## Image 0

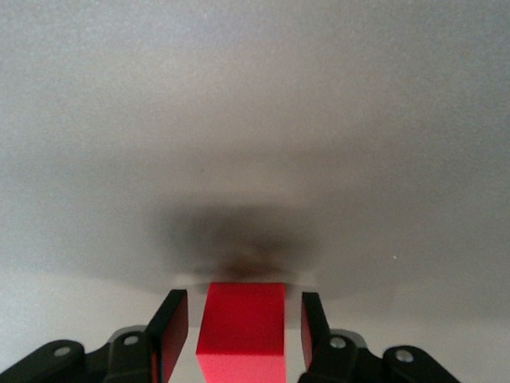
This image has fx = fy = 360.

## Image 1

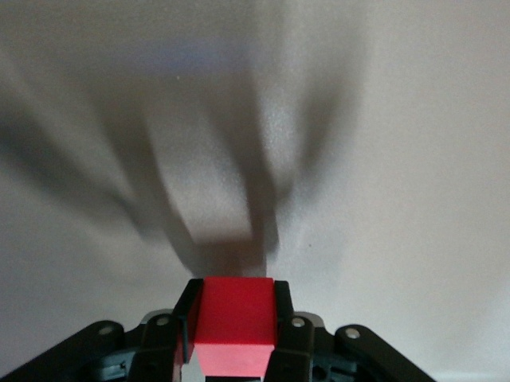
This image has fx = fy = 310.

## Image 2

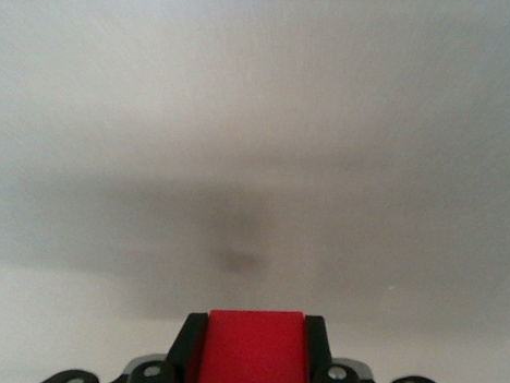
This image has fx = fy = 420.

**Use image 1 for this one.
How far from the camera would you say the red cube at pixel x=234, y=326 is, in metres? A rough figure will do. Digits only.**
0.13

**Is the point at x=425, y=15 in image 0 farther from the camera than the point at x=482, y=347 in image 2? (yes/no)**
no

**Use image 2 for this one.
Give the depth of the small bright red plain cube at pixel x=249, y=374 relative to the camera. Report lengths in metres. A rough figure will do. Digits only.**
0.13

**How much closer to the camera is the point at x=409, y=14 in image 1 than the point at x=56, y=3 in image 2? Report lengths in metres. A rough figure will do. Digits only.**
0.02

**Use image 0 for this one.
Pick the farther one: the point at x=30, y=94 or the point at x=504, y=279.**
point at x=504, y=279

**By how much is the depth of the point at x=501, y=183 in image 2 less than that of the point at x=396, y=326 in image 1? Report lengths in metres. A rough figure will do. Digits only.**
0.09

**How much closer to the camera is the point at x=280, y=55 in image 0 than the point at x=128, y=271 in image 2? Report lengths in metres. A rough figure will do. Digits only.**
0.08

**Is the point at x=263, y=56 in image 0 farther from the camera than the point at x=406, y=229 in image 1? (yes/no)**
no

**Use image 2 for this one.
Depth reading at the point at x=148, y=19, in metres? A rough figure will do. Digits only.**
0.12

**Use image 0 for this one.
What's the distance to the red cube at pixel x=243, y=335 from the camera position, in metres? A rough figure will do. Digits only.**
0.13

